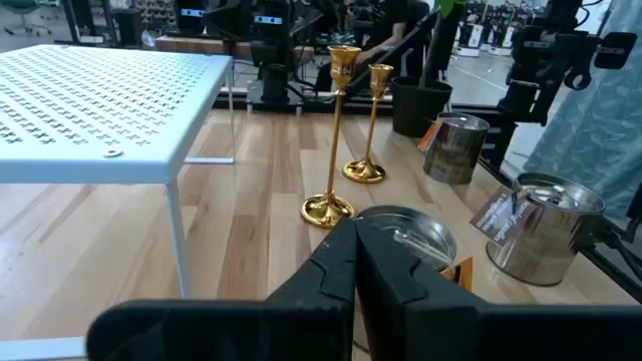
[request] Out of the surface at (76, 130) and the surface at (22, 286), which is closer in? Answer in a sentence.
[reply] The surface at (76, 130) sits closer.
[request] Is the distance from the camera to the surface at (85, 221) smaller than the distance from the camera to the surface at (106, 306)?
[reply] no
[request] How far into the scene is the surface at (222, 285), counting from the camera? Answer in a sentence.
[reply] It's roughly 11.7 in from the lens.
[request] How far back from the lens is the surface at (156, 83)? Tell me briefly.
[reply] 11.6 in from the camera.
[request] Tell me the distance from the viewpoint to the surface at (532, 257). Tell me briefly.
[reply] Roughly 12.6 in.
